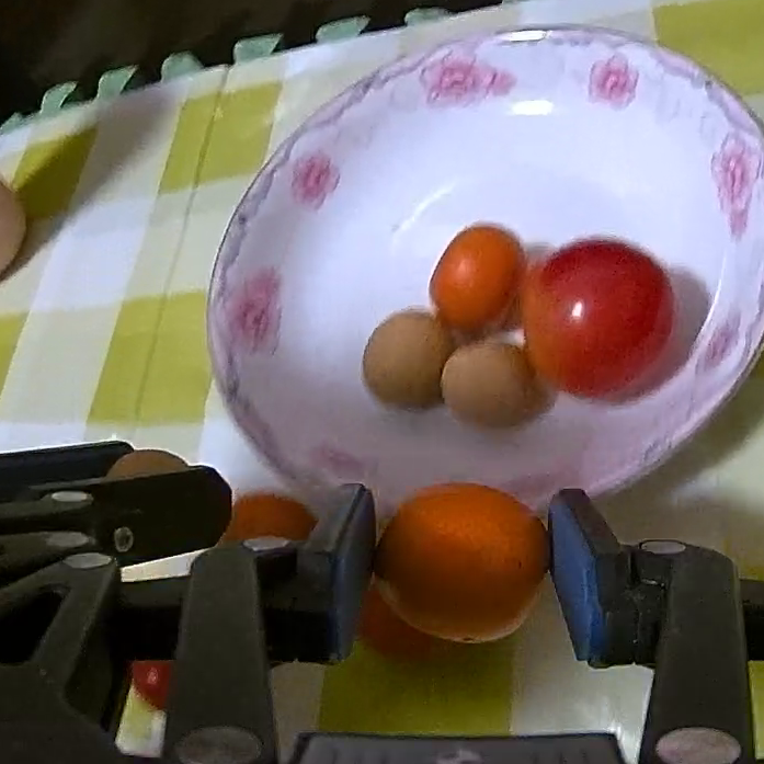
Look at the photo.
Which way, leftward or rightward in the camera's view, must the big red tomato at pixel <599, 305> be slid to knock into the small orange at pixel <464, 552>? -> Leftward
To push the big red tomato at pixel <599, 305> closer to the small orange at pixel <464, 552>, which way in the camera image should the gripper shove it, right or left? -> Left
